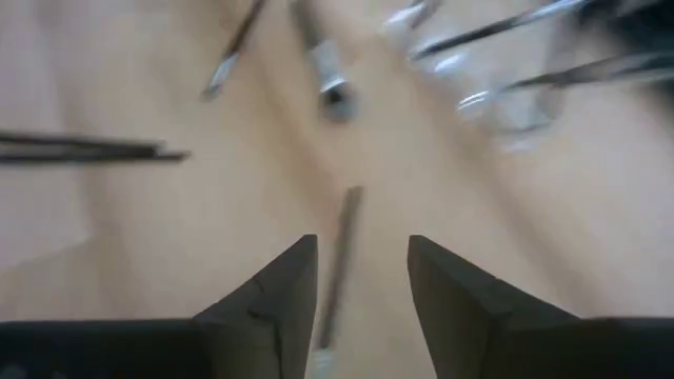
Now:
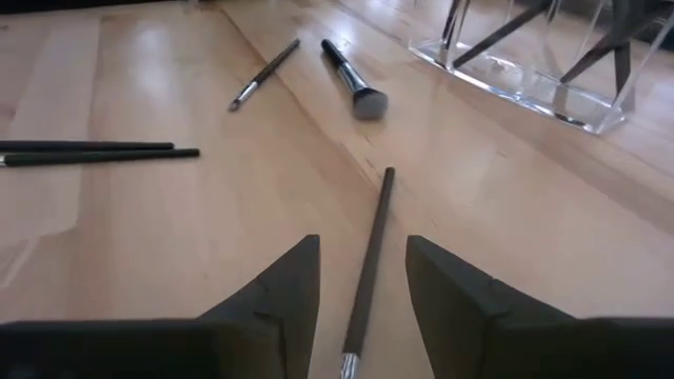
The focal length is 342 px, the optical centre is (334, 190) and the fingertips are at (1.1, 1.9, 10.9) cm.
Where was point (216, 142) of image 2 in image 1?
[199, 138]
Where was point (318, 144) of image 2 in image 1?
[294, 146]
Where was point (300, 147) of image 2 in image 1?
[277, 151]
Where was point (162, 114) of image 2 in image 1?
[141, 97]
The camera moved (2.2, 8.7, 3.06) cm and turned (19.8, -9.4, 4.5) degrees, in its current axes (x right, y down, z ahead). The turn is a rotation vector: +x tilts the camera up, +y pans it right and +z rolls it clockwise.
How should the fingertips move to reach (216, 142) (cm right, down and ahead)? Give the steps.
Match in image 1: (199, 138)
Lens distortion: small
With the camera's turn undone = (199, 138) rotated by (-19.8, 9.4, -4.5) degrees = (261, 266)
Shift in y = 266 - 142 = 124 px
Pixels from centre = 266 - 190 = 76 px
Depth = (focal length · move down - pixels from centre · move ahead) / shift = (342 · 8.7 - 76 · 3.06) / 124 = (2975.4 - 232.56) / 124 = 2742.84 / 124 = 22.1 cm
Right of the camera = (x - centre x) · depth / focal length = (216 - 334) · 22.1 / 342 = -7.6 cm
Down from the camera = (y - centre y) · depth / focal length = (142 - 190) · 22.1 / 342 = -3.1 cm
Offset = (right, down, depth) - fingertips = (-7.6, -3.1, 22.1) - (1.1, 1.9, 10.9) = (-8.7, -5.0, 11.2) cm
Between the fingers? no
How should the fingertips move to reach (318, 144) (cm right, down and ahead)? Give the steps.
Match in image 1: (294, 146)
Lens distortion: small
With the camera's turn undone = (294, 146) rotated by (-19.8, 9.4, -4.5) degrees = (352, 267)
Shift in y = 267 - 144 = 123 px
Pixels from centre = 267 - 190 = 77 px
Depth = (focal length · move down - pixels from centre · move ahead) / shift = (342 · 8.7 - 77 · 3.06) / 123 = (2975.4 - 235.62) / 123 = 2739.78 / 123 = 22.3 cm
Right of the camera = (x - centre x) · depth / focal length = (318 - 334) · 22.3 / 342 = -1.0 cm
Down from the camera = (y - centre y) · depth / focal length = (144 - 190) · 22.3 / 342 = -3.0 cm
Offset = (right, down, depth) - fingertips = (-1.0, -3.0, 22.3) - (1.1, 1.9, 10.9) = (-2.1, -4.9, 11.4) cm
Between the fingers? no
